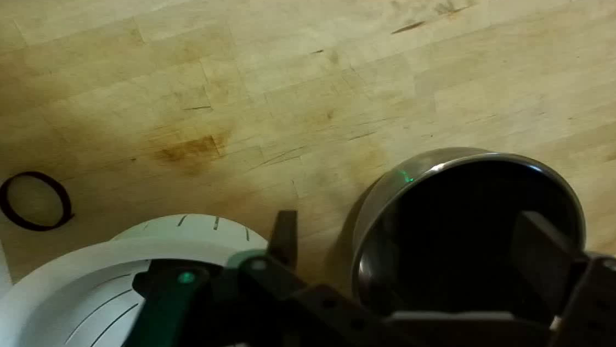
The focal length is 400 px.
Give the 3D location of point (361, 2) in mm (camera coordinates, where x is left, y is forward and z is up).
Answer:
(-50, 372, 157)

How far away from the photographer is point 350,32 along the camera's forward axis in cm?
38.1

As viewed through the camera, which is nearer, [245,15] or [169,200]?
[245,15]

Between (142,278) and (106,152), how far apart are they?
127 mm

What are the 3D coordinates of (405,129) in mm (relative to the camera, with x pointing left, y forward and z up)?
(-103, 419, 46)

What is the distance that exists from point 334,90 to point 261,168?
0.357ft

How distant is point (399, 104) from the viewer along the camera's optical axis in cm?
41.0

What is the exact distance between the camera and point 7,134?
1.270 feet

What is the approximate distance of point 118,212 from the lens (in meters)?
0.42

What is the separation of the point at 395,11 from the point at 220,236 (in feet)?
0.85

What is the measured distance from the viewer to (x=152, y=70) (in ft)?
1.24

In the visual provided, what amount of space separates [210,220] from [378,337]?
27.0 centimetres

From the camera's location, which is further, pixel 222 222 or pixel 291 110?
pixel 291 110

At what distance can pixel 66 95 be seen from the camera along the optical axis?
0.38 meters

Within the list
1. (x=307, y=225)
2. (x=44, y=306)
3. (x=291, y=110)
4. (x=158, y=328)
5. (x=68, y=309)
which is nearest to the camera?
(x=158, y=328)

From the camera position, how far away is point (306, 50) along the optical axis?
0.38 metres

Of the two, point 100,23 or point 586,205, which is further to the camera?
point 586,205

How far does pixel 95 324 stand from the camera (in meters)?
0.38

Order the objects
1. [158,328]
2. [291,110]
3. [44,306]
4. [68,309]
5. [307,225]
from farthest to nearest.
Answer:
1. [307,225]
2. [291,110]
3. [68,309]
4. [44,306]
5. [158,328]

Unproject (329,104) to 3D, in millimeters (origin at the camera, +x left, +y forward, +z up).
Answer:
(-22, 403, 69)

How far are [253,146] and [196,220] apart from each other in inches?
4.44

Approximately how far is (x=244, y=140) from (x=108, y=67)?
0.14 metres

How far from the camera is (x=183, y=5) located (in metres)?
0.36
